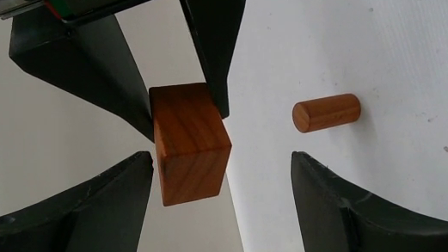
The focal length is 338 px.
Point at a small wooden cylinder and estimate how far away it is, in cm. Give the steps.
Pixel: (326, 113)
Edge pixels: (292, 119), (361, 106)
Apparent size = sqrt((361 - 292)^2 + (119 - 106)^2) = 70 px
Physical size: about 6.5 cm
Distance from the camera = focal length * physical size / apparent size = 338 * 6.5 / 70 = 31.4 cm
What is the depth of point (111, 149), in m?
0.611
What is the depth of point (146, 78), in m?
0.652
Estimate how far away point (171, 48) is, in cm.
67.9
